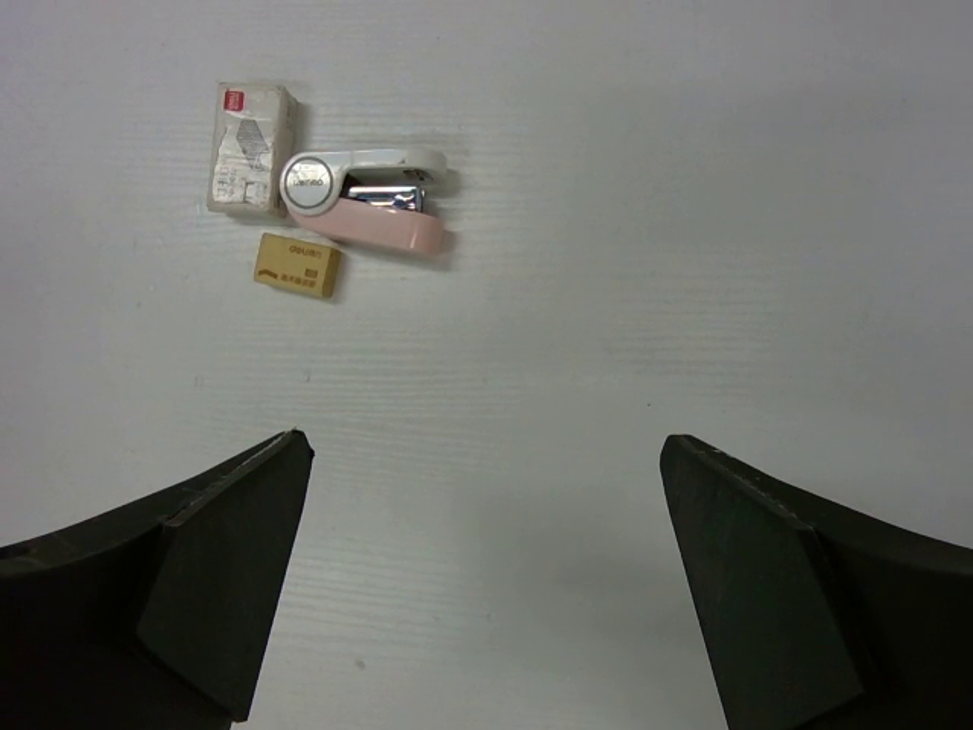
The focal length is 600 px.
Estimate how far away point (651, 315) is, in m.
0.244
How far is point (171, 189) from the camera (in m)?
0.275
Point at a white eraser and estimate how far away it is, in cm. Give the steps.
Pixel: (254, 113)
Edge pixels: (246, 215), (259, 83)
Size in the image = sqrt((259 - 246)^2 + (215 - 83)^2) = 133 px
True size: about 5.6 cm
Distance from the camera = focal length * true size / size in the image = 600 * 5.6 / 133 = 25.3 cm
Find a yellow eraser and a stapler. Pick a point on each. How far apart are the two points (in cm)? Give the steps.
Yellow eraser: pixel (292, 265), depth: about 25.6 cm
Stapler: pixel (362, 196), depth: about 24.1 cm
Offset in the image plane: about 4.1 cm
Depth offset = 25.6 - 24.1 = 1.5 cm
Distance = sqrt(offset in the image plane^2 + depth offset^2) = sqrt(4.1^2 + 1.5^2) = 4.4 cm
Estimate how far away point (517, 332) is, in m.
0.253
